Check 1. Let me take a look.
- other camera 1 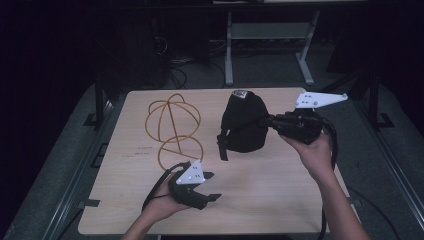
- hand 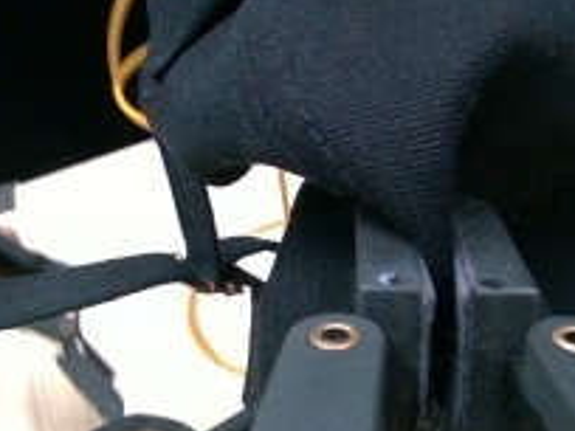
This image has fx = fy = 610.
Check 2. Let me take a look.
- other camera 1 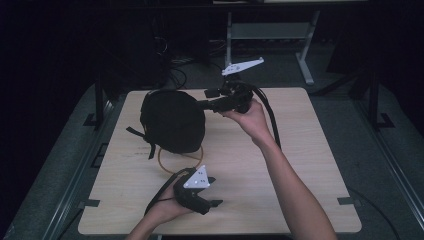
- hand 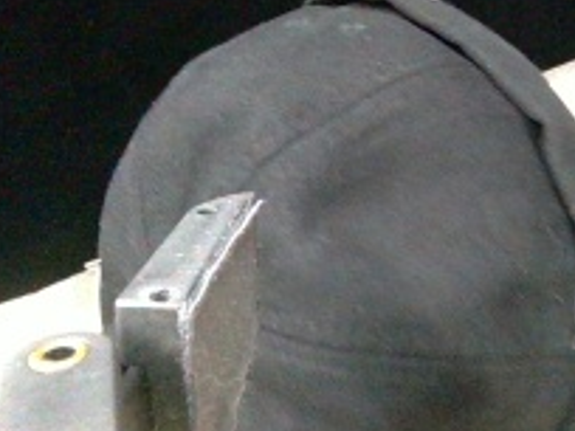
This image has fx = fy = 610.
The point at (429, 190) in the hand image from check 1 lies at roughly eight centimetres from the camera.
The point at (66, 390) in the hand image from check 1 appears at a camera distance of forty-one centimetres.
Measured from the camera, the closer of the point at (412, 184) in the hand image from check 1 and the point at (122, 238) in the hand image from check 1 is the point at (412, 184) in the hand image from check 1.
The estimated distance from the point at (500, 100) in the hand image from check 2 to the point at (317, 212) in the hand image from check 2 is six centimetres.
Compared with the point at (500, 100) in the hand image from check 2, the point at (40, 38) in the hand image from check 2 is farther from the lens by eighty-five centimetres.
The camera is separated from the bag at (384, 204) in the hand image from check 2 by fourteen centimetres.
